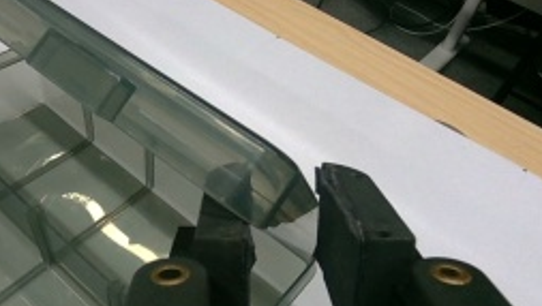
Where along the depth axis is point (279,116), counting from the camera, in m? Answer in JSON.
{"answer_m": 0.309}

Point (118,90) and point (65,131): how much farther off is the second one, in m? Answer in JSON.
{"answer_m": 0.175}

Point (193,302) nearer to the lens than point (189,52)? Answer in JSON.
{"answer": true}

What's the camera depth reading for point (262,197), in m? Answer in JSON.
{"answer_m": 0.076}

